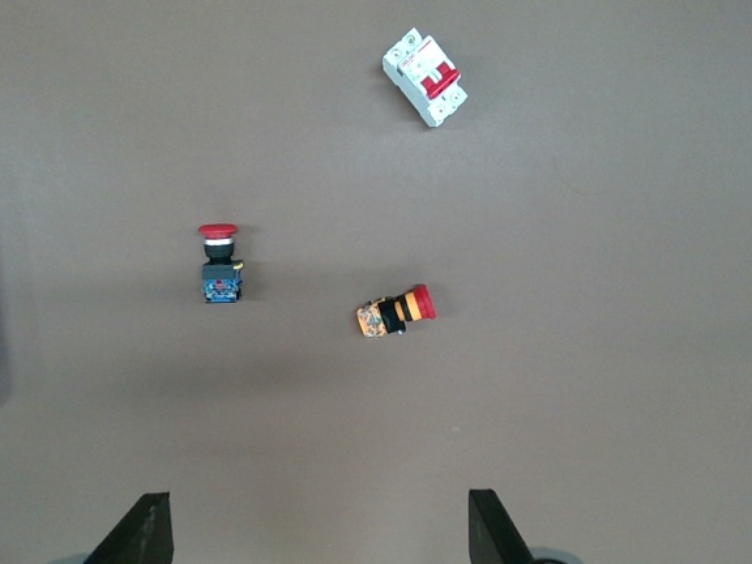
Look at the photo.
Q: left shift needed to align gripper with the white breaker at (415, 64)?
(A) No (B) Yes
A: A
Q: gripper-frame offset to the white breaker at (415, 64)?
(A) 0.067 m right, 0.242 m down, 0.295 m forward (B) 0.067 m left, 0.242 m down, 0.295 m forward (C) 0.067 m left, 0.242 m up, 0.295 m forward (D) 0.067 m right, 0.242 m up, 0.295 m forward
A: D
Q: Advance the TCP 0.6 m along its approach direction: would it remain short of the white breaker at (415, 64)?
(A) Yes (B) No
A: B
